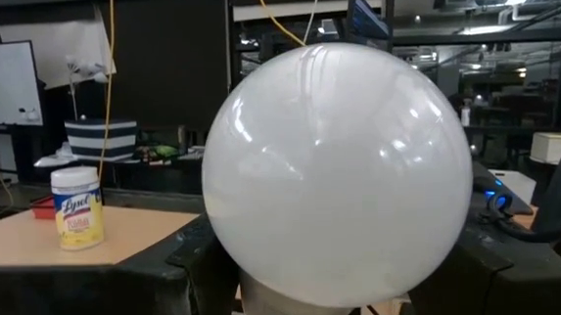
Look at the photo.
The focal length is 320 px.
The point at column 491, row 100 is how far from the camera? Report lengths in centimeters. Tell me briefly. Answer: About 328 centimeters from the camera.
The point at column 460, row 301 is how far from the camera? Report lengths in centimeters. Tell me briefly. Answer: About 9 centimeters from the camera.
The point at column 45, row 111 is how far from the camera? Report lengths in centimeters. Tell me briefly. Answer: About 340 centimeters from the camera.
The point at column 52, row 74 is how far from the camera? Report lengths in centimeters. Tell me briefly. Answer: About 351 centimeters from the camera.
The point at column 189, row 160 is how far from the camera? Report lengths in centimeters. Tell me briefly. Answer: About 204 centimeters from the camera.
The point at column 164, row 22 is how far from the camera? Report lengths in centimeters. Tell me briefly. Answer: About 320 centimeters from the camera.
please estimate depth for the point at column 77, row 9
Report lengths in centimeters. Tell me briefly. Answer: I'd say 335 centimeters.
